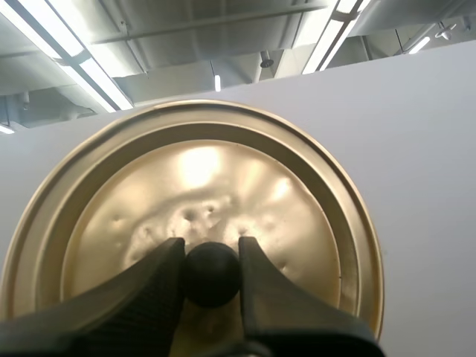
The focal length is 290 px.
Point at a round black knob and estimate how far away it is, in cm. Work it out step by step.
Location: (210, 273)
Endpoints: (211, 242), (211, 307)
Apparent size = 307 - 242 = 65 px
Physical size ≈ 2.6 cm
Distance from the camera = focal length * physical size / apparent size = 290 * 2.6 / 65 = 11.6 cm
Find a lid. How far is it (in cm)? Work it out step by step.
Location: (201, 171)
Endpoints: (29, 205), (370, 222)
Apparent size = sqrt((370 - 29)^2 + (222 - 205)^2) = 341 px
Physical size ≈ 15.9 cm
Distance from the camera = focal length * physical size / apparent size = 290 * 15.9 / 341 = 13.5 cm
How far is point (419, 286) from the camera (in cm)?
31.3
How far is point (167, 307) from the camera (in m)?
0.101
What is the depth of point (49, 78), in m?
2.583
